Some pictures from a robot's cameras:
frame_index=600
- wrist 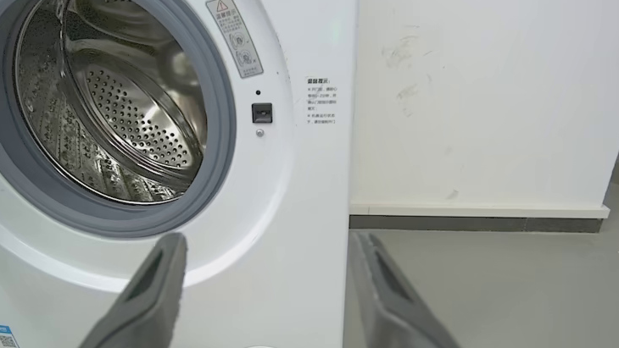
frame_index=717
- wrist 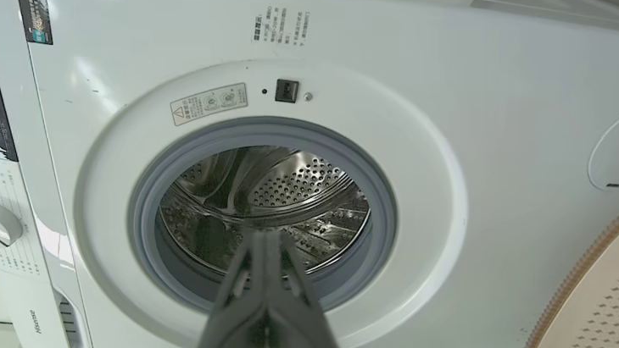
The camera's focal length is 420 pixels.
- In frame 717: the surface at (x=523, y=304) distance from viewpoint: 0.627 meters
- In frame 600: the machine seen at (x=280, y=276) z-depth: 0.534 meters
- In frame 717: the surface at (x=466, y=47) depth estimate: 0.412 meters
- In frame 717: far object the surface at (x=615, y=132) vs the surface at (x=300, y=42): the surface at (x=615, y=132)
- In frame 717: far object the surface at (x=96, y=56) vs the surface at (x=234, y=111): the surface at (x=234, y=111)
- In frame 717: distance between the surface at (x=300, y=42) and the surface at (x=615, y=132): 0.353 meters
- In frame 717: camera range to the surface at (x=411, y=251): 0.567 meters
